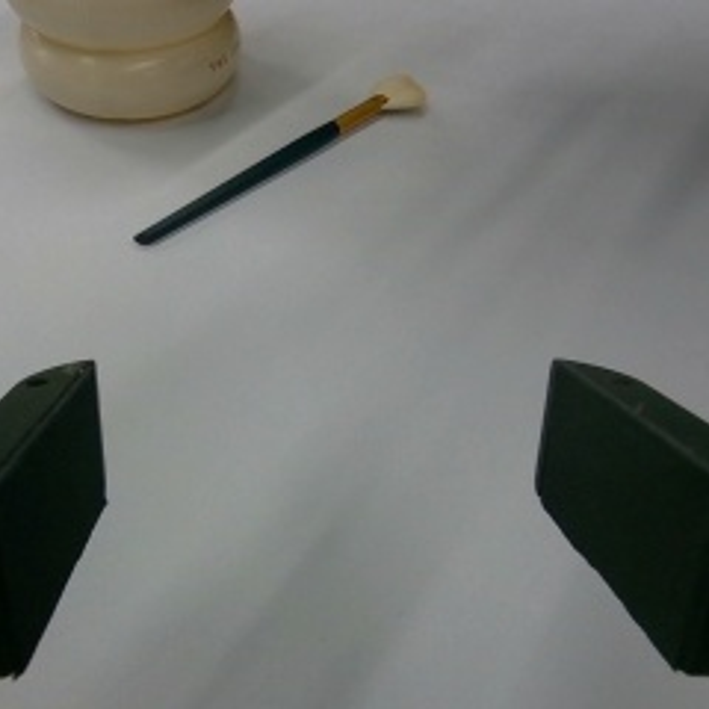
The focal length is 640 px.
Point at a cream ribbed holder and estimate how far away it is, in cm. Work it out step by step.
Position in the image: (131, 60)
Endpoints: (22, 60), (234, 60)
Apparent size = 234 − 22 = 212 px
Actual size ≈ 9.4 cm
Depth = focal length × actual size ÷ apparent size = 640 × 9.4 ÷ 212 = 28.4 cm
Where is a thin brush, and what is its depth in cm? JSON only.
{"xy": [394, 96], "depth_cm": 29.7}
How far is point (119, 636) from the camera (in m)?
0.15
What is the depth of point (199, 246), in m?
0.24
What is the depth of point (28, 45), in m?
0.28
